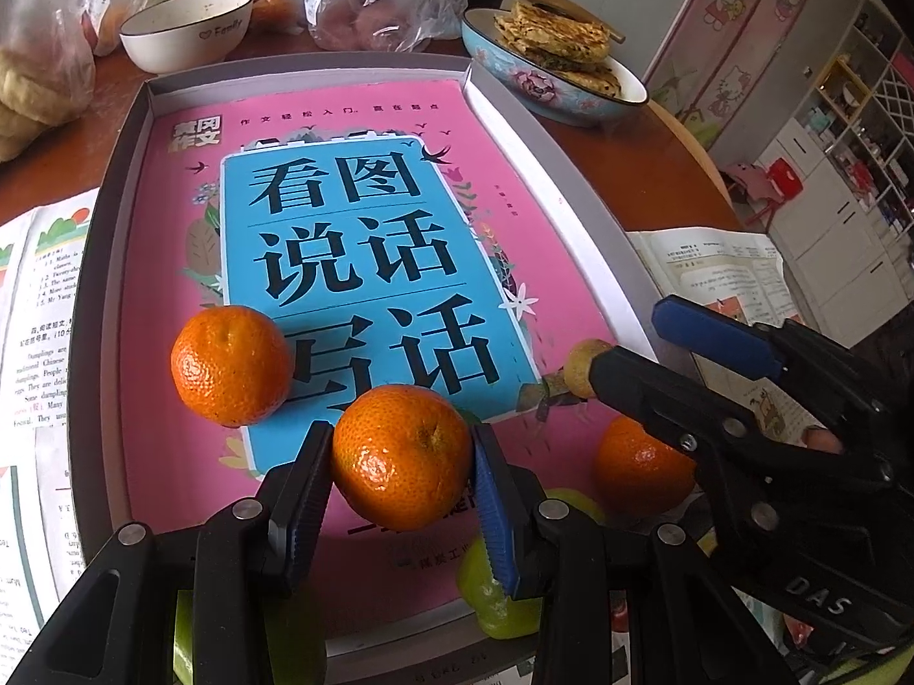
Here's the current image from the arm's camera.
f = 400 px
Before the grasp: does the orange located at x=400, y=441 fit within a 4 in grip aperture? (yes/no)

yes

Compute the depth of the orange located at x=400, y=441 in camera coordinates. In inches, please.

3.9

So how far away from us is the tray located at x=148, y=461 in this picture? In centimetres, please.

11.3

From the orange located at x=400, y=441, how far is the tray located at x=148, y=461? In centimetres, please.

9.1

